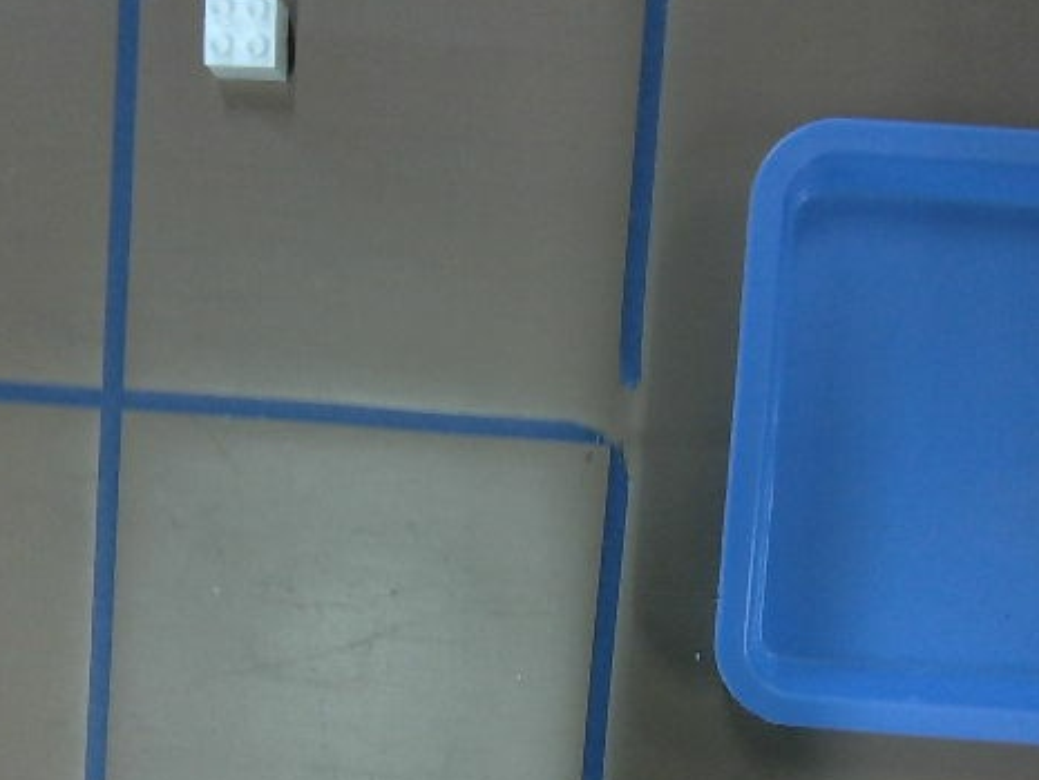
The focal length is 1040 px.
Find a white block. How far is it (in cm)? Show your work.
Position in the image: (246, 23)
Endpoints: (204, 36), (287, 36)
Size in the image = 287 - 204 = 83 px
True size ≈ 3.6 cm
Depth = focal length · true size / size in the image = 1040 · 3.6 / 83 = 45.1 cm
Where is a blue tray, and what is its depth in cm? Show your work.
Position in the image: (997, 497)
Endpoints: (986, 737), (1027, 133)
Size in the image = √((1027 - 986)² + (737 - 133)²) = 605 px
True size ≈ 26.1 cm
Depth = focal length · true size / size in the image = 1040 · 26.1 / 605 = 44.9 cm
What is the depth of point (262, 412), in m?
0.489
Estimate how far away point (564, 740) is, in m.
0.500
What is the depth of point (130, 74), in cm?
47.5
